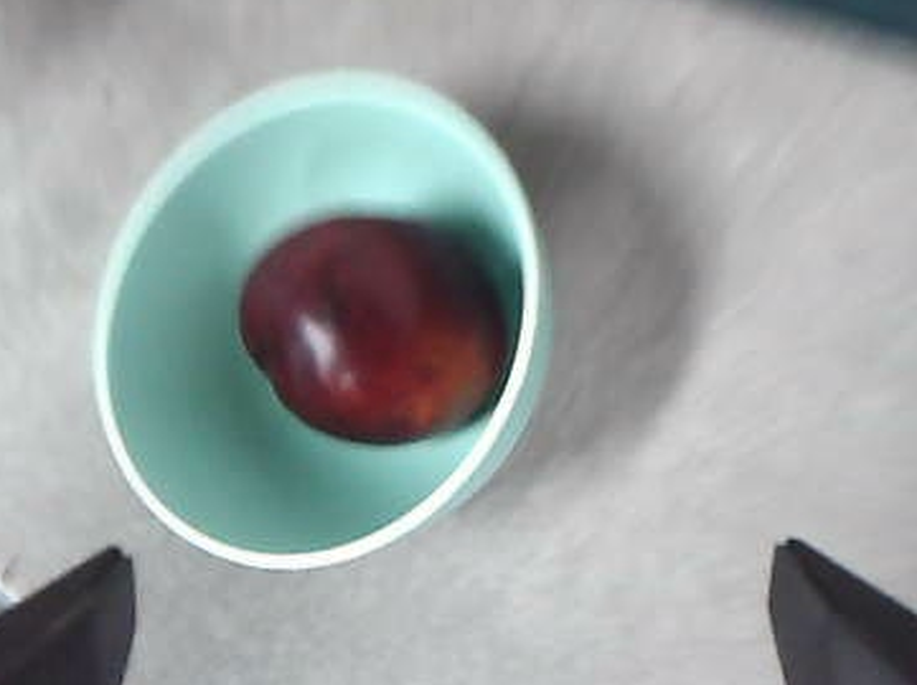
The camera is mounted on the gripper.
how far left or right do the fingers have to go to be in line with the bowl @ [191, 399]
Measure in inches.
2.6 to the left

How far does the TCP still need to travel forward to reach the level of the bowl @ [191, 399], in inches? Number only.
6.3

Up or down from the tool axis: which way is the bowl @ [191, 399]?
down

